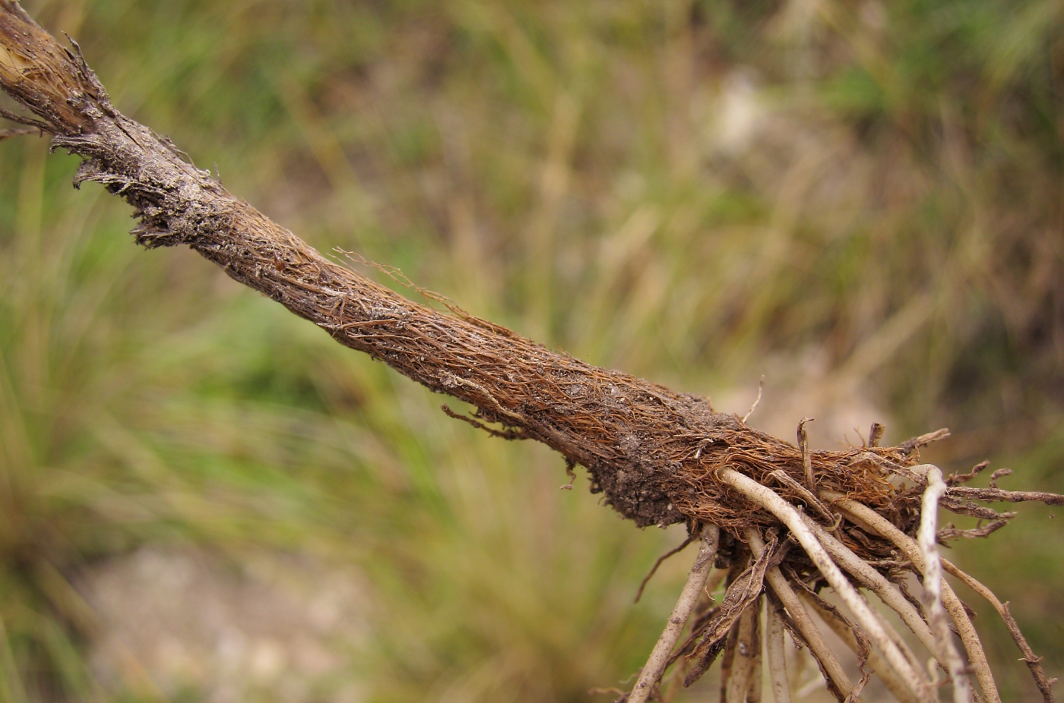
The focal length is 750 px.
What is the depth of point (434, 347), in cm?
13.6
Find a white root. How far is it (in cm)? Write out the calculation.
Location: (935, 581)
Endpoints: (923, 466), (954, 702)
Size in pixels = √((954 - 923)² + (702 - 466)²) = 238 px
Physical size ≈ 3.8 cm
Depth = focal length × physical size / size in pixels = 750 × 3.8 / 238 = 12.0 cm
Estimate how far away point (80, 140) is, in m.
0.126
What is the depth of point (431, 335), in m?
0.137
